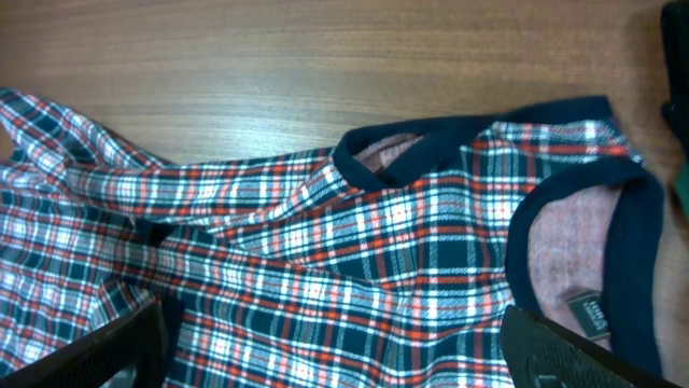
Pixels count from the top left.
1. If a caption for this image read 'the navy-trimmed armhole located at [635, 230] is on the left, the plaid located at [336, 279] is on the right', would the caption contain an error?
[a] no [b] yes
b
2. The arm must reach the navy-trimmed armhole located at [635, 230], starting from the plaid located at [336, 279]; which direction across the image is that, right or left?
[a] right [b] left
a
